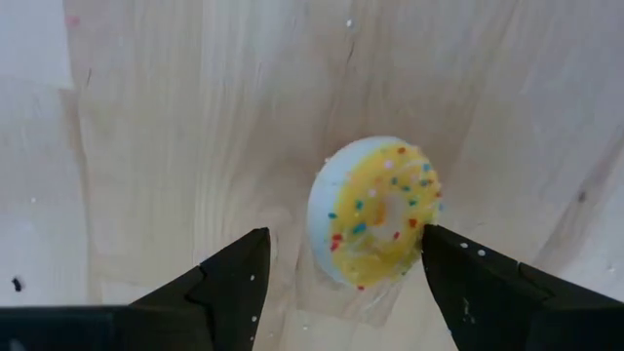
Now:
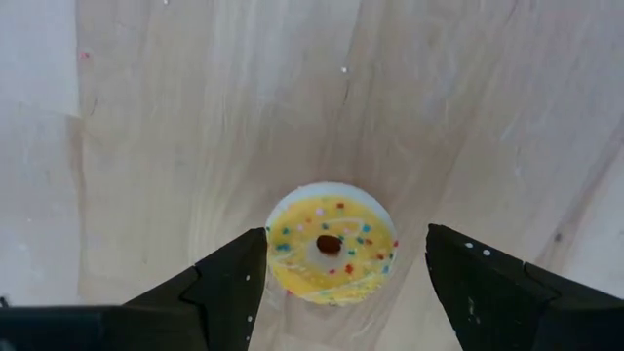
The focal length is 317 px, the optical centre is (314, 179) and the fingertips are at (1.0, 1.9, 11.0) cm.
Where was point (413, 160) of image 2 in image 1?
[426, 120]
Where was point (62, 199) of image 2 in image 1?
[64, 179]
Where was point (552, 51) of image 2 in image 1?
out of view
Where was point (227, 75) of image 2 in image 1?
[224, 39]
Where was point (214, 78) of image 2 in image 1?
[211, 43]
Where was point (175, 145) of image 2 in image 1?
[174, 119]
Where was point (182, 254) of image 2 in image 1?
[188, 237]
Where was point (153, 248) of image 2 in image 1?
[159, 230]
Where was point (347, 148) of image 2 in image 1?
[354, 109]
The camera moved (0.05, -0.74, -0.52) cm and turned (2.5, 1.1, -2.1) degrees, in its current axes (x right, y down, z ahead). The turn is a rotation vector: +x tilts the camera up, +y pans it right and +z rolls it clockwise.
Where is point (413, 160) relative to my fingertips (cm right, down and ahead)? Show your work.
Match in image 1: (426, 120)
Lens distortion: small
Corrected for the turn = (426, 120) rotated by (-2.5, -1.1, 2.1) degrees = (420, 139)
Parallax in y = 139 - 160 = -21 px
Pixels from centre = 139 - 179 = -40 px
Depth = (focal length · move down - pixels from centre · move ahead) / parallax = (317 · (-0.74) - (-40) · (-0.52)) / (-21) = (-234.58 - 20.8) / (-21) = -255.38 / (-21) = 12.2 cm
Right of the camera = (x - centre x) · depth / focal length = (413 - 314) · 12.2 / 317 = 3.8 cm
Down from the camera = (y - centre y) · depth / focal length = (160 - 179) · 12.2 / 317 = -0.7 cm
From the fingertips = (right, down, depth) - fingertips = (3.8, -0.7, 12.2) - (1.0, 1.9, 11.0) = (2.8, -2.6, 1.2) cm
Between the fingers? no
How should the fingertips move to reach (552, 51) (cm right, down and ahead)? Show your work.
Match in image 1: out of view, so can't triangulate
Estimated depth ≈ 10.0 cm
Right of the camera = (x - centre x) · depth / focal length = (552 - 314) · 10.0 / 317 = 7.5 cm
Down from the camera = (y - centre y) · depth / focal length = (51 - 179) · 10.0 / 317 = -4.0 cm
From the fingertips = (right, down, depth) - fingertips = (7.5, -4.0, 10.0) - (1.0, 1.9, 11.0) = (6.5, -5.9, -1.0) cm
Between the fingers? no
